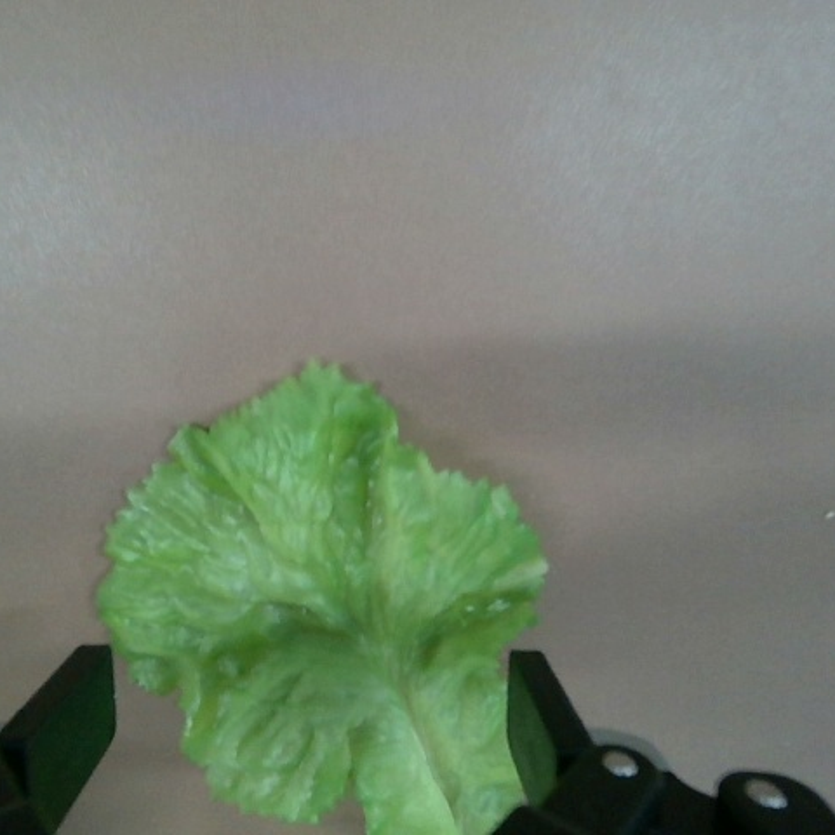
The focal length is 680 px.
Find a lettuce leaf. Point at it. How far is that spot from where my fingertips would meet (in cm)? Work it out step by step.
Where the fingertips would meet: pixel (316, 665), depth ~ 16.4 cm
Lettuce leaf: pixel (327, 592), depth ~ 18.9 cm
Forward = object depth - fingertip depth = 18.9 - 16.4 = 2.5 cm
Right of the fingertips ~ 0.2 cm
Down from the fingertips ~ -1.1 cm
Distance = sqrt(forward**2 + right**2 + down**2) = sqrt(2.5**2 + 0.2**2 + (-1.1)**2) = 2.7 cm
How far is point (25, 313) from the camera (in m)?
0.180
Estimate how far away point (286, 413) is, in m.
0.176
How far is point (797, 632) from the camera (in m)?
0.211
